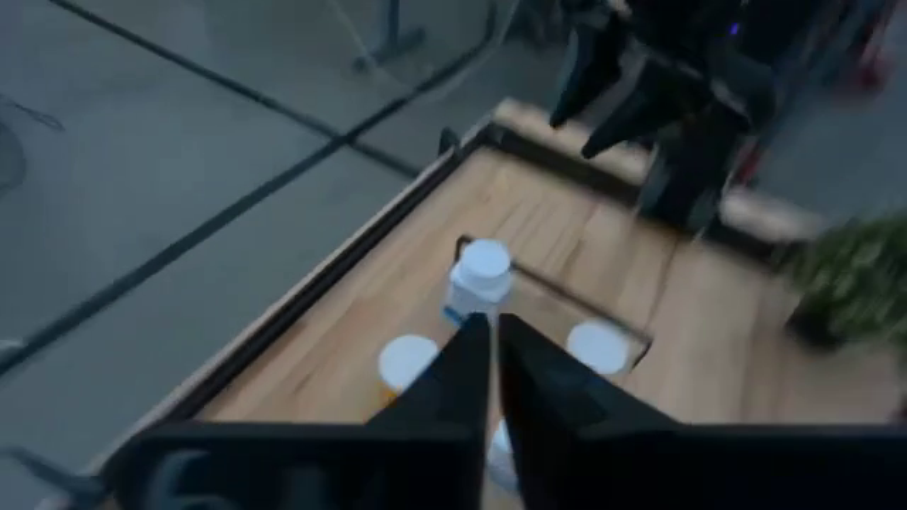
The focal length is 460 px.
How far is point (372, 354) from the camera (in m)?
0.554
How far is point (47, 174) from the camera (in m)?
1.841
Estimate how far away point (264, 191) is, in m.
1.919
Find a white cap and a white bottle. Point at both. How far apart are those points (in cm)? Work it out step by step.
White cap: at (597, 340), depth ~ 34.9 cm
White bottle: at (479, 274), depth ~ 37.5 cm
Offset in the image plane ~ 10.1 cm
Depth offset = 37.5 - 34.9 = 2.6 cm
Straight-line distance = sqrt(offset in the image plane**2 + depth offset**2) = sqrt(10.1**2 + 2.6**2) = 10.4 cm
